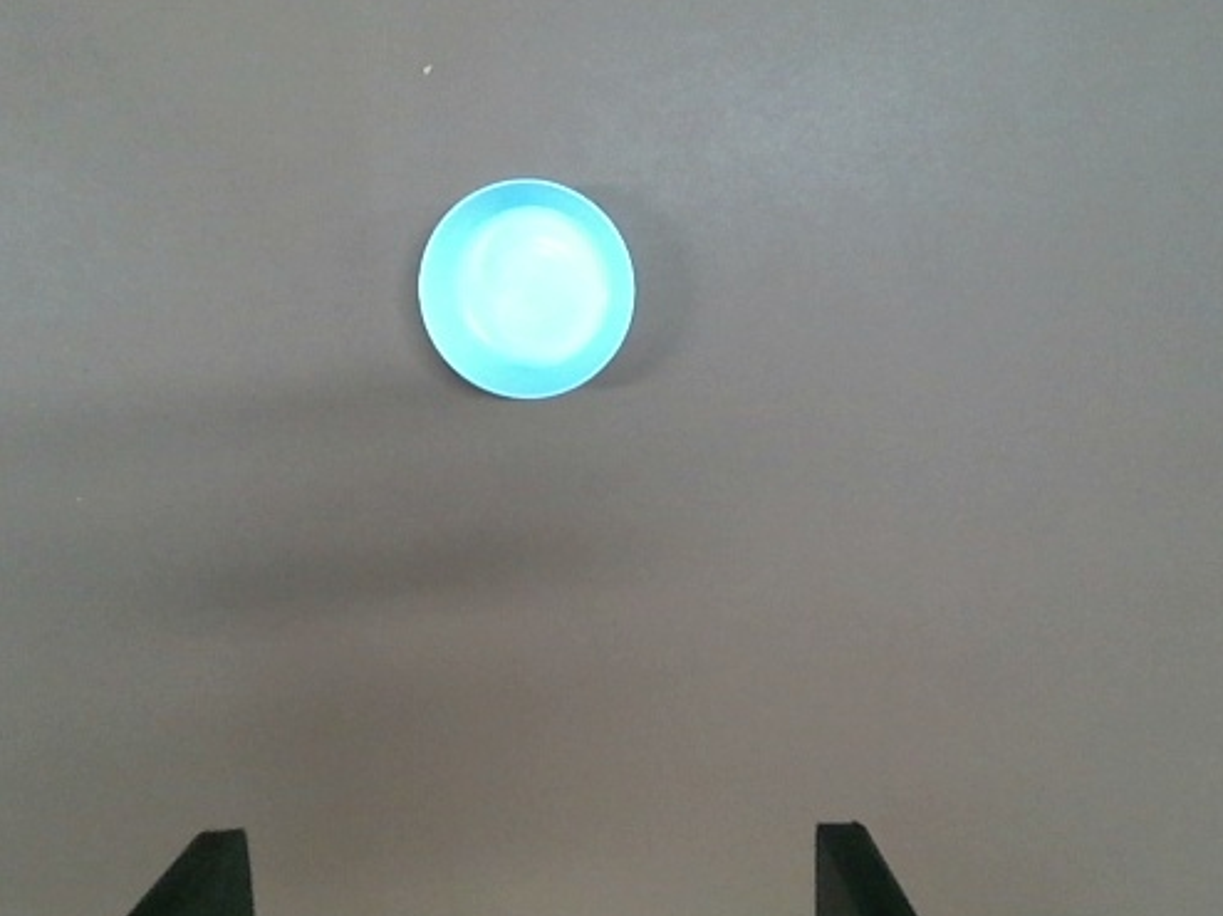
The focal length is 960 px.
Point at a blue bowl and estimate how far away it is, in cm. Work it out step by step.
Position in the image: (528, 278)
Opposite edges: (526, 179), (526, 397)
Size in pixels = 397 − 179 = 218 px
Physical size ≈ 12.3 cm
Distance from the camera = focal length × physical size ÷ size in pixels = 960 × 12.3 ÷ 218 = 54.2 cm
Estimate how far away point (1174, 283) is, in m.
0.562
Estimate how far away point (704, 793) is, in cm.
65.6
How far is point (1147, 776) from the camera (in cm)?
64.4
